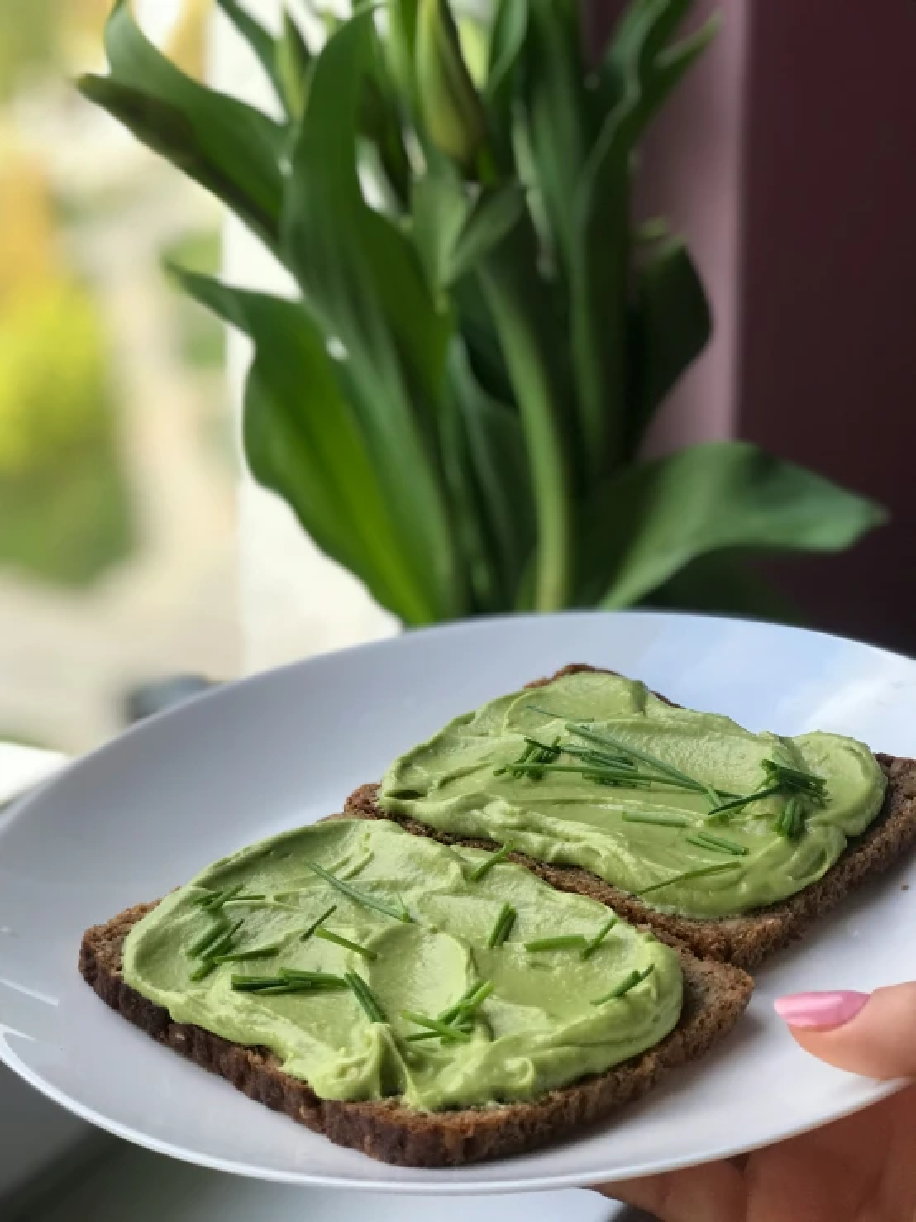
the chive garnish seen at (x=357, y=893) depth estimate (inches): 15.5
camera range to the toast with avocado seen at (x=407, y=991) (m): 0.368
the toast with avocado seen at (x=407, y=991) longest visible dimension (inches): 4.7
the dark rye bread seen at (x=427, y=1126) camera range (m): 0.339
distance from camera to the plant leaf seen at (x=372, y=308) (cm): 53.9
